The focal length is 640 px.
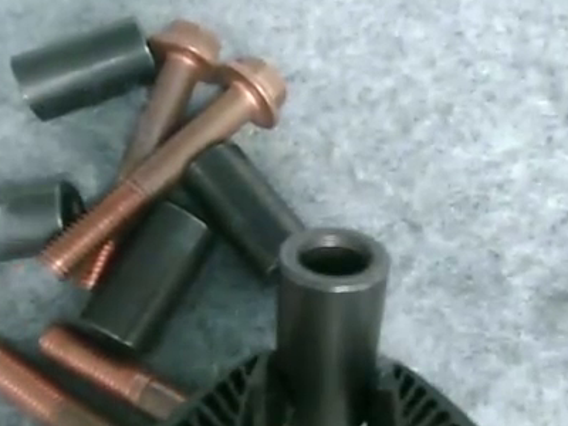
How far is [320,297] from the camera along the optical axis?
10.2 centimetres

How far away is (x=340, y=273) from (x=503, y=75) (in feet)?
0.313

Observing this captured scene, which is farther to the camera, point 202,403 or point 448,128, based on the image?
point 448,128

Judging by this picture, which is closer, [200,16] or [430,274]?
[430,274]

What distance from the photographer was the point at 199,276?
164 mm

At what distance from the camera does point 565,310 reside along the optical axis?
0.154 meters

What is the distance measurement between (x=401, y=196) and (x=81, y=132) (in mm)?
87

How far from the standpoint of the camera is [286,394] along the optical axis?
120 millimetres

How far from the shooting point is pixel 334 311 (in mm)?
104

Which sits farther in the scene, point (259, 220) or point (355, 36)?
point (355, 36)

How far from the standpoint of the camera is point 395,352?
0.502 ft

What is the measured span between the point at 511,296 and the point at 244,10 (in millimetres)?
110

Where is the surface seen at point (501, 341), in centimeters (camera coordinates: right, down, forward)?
(5.4, 3.2, 15.2)

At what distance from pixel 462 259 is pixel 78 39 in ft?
0.371

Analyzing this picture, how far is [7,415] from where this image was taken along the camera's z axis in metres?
0.156

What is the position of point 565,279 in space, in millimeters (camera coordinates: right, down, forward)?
(72, 17, 157)

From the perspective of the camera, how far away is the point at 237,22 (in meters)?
0.190

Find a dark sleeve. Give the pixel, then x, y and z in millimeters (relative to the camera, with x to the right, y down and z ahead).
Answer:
(331, 317), at (8, 17, 104)
